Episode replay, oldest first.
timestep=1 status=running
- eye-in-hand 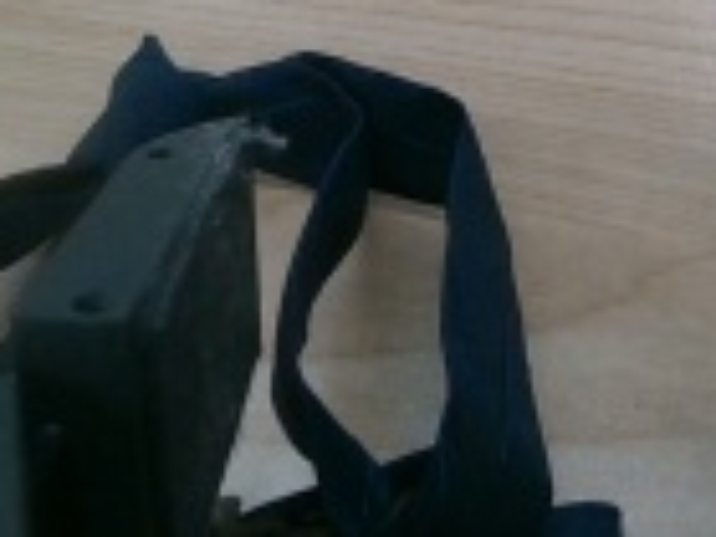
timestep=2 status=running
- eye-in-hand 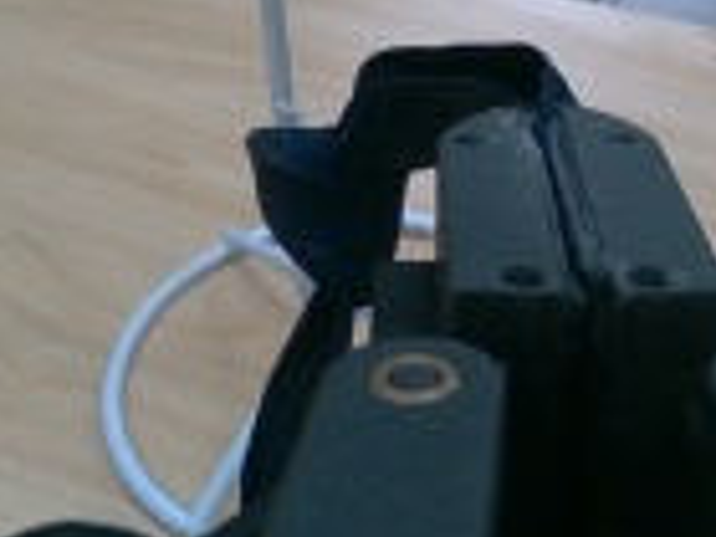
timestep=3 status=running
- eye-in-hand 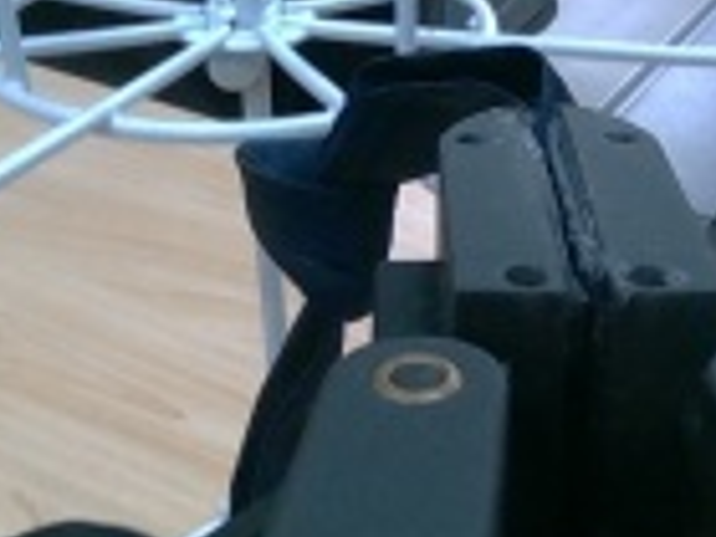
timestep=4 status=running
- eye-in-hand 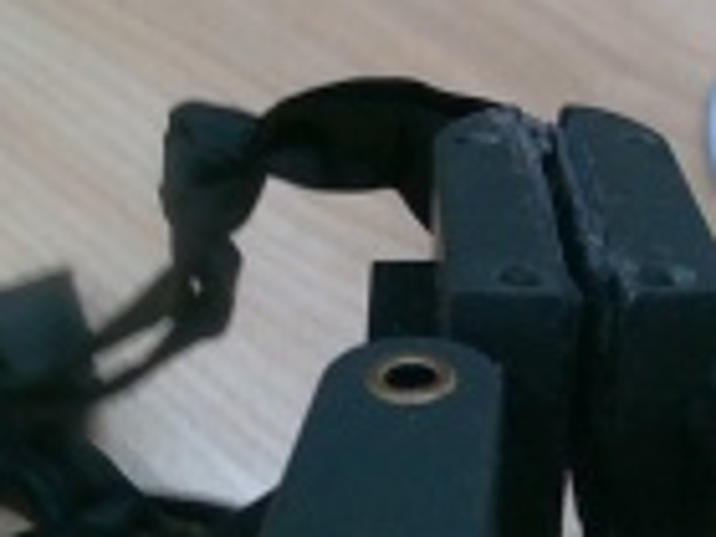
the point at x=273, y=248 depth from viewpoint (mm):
233
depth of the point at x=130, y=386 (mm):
211
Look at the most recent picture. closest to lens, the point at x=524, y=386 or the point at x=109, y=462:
point at x=524, y=386
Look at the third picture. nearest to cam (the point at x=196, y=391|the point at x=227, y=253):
point at x=196, y=391
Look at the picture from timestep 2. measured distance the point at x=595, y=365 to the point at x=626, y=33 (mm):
414
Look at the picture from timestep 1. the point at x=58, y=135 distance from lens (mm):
169
